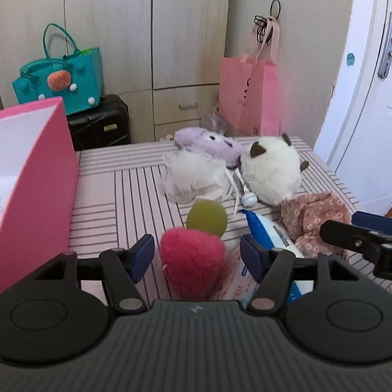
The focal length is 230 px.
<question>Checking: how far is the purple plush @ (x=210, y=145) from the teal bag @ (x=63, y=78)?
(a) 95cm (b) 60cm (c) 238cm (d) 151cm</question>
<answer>b</answer>
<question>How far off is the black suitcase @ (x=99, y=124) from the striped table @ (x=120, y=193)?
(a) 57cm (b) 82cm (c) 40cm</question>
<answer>a</answer>
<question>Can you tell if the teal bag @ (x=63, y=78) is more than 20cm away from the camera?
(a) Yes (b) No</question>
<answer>a</answer>
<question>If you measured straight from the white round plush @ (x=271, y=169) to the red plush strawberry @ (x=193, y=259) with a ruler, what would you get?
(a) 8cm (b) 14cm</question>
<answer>b</answer>
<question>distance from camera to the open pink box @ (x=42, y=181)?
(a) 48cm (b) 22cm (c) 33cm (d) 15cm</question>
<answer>d</answer>
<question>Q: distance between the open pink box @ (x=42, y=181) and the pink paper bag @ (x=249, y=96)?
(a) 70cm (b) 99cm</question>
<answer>a</answer>
